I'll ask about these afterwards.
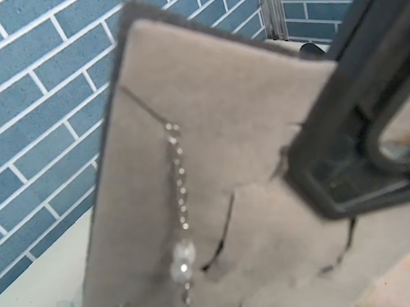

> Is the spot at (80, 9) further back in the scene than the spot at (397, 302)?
yes
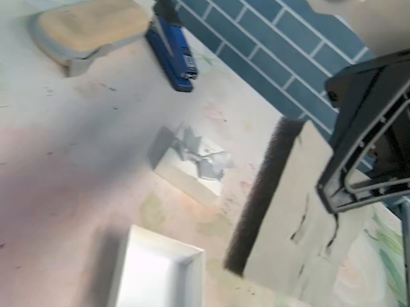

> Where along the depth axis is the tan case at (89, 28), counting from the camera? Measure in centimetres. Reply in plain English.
38.9 cm, roughly.
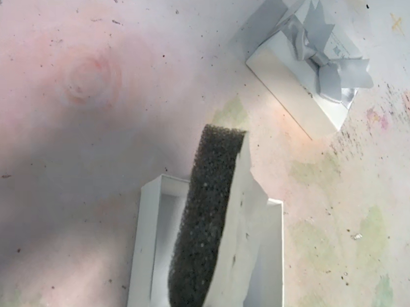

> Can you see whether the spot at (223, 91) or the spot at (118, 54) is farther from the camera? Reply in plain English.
The spot at (223, 91) lies farther out.
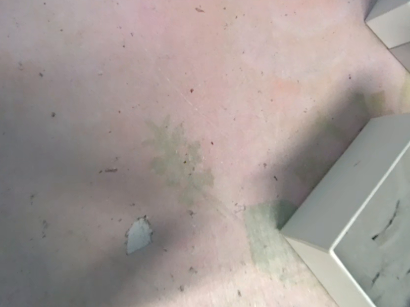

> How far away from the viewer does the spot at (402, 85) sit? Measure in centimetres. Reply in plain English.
That's 16.7 cm.
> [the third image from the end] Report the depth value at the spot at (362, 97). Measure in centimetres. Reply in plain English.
That's 18.0 cm.
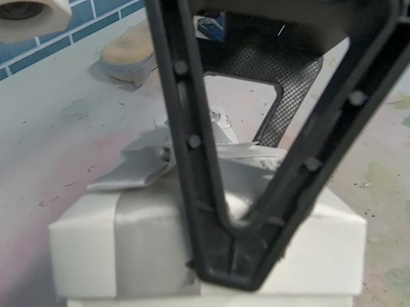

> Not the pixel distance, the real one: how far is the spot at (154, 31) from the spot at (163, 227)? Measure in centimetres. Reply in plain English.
Approximately 4.4 cm.
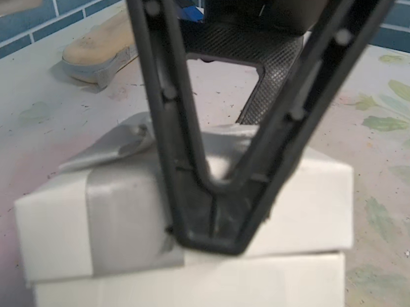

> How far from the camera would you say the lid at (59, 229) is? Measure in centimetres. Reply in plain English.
Estimated at 7.3 cm.
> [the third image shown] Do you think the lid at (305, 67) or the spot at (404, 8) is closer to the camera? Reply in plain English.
The lid at (305, 67), I think.
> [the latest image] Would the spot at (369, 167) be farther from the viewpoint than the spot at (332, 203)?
yes
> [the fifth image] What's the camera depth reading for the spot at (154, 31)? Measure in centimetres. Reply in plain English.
Maybe 6.5 cm.
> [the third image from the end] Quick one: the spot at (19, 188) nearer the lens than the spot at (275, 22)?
yes
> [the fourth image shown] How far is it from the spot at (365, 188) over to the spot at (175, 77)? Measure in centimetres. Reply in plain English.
8.1 cm
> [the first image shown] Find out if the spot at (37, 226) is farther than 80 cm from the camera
no
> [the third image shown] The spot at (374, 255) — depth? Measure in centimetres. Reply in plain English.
25.6 cm from the camera.
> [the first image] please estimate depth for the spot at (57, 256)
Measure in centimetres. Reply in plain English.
I'd estimate 47.5 cm.
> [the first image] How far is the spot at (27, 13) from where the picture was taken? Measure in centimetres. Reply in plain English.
41.6 cm.
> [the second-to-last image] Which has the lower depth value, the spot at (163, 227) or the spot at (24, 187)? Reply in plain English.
It's the spot at (163, 227).
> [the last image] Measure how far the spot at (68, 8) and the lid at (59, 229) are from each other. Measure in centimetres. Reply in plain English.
Estimated: 62.7 cm.
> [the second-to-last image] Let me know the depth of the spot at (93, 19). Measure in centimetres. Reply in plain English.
Around 59.2 cm.
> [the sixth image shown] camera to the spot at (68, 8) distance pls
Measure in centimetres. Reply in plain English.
I'd estimate 59.4 cm.
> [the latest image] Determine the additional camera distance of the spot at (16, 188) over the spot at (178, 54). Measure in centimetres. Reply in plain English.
About 23.9 cm further away.
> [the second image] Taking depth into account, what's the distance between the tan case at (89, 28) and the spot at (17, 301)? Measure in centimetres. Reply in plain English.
About 28.3 cm, straight-line.
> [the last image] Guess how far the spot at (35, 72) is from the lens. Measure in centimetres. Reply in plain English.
It's 44.6 cm away.
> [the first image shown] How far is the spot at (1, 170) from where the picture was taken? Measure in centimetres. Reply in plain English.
Roughly 45.1 cm.
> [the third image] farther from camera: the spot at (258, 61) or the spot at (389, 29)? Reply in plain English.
The spot at (389, 29) sits farther back.
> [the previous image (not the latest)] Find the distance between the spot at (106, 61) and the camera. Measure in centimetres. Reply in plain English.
Estimated at 42.5 cm.
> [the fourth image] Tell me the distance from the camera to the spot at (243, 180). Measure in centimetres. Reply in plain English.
13.8 cm from the camera.
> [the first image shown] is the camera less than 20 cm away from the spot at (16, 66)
no
